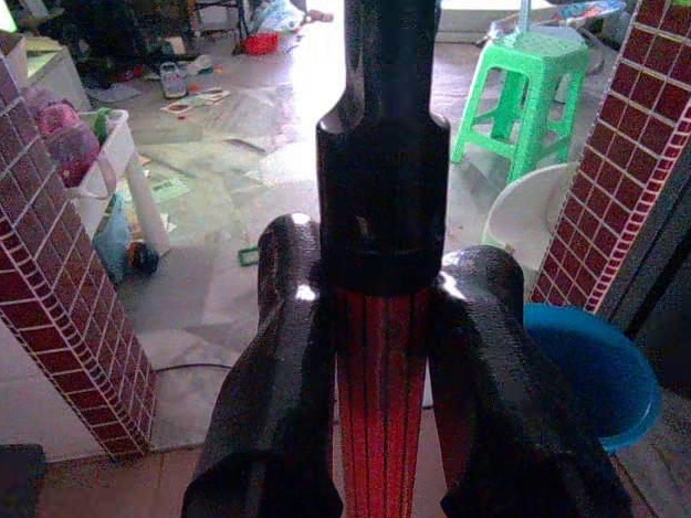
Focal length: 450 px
Query: what depth is the surface at (190, 309) at
Result: Approximately 1.050m.
Query: Kindly provide the distance between the surface at (621, 268) and the surface at (190, 309).
Result: Around 0.890m.
Query: How far is the surface at (621, 268) from where the picture was taken?
Result: Maybe 0.768m.
Query: How much further from the camera does the surface at (114, 234) appear to be than the surface at (378, 176)?
Result: About 1.018m.
Query: From where this photo was taken, how far away is the surface at (655, 307)?
Result: Maybe 0.821m.
